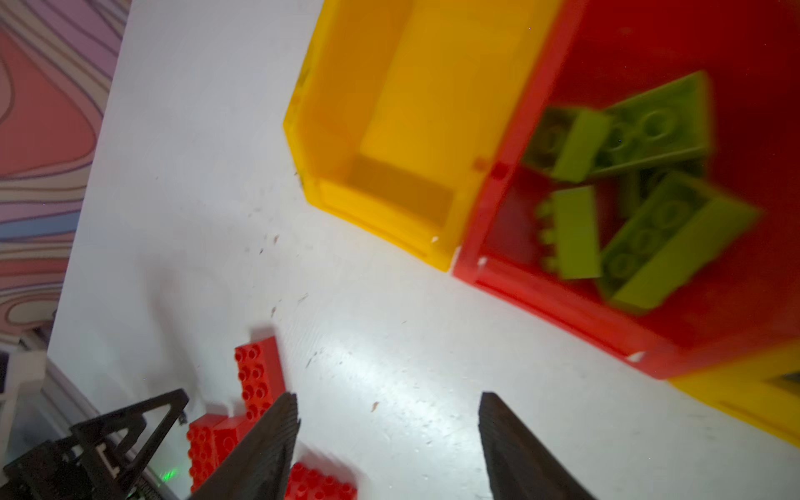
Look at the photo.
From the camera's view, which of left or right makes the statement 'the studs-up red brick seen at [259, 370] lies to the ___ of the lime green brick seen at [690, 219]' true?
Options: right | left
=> left
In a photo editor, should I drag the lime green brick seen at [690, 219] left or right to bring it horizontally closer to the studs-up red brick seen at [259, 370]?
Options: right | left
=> left
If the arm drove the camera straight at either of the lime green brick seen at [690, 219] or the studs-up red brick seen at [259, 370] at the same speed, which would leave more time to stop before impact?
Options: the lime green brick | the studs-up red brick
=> the studs-up red brick
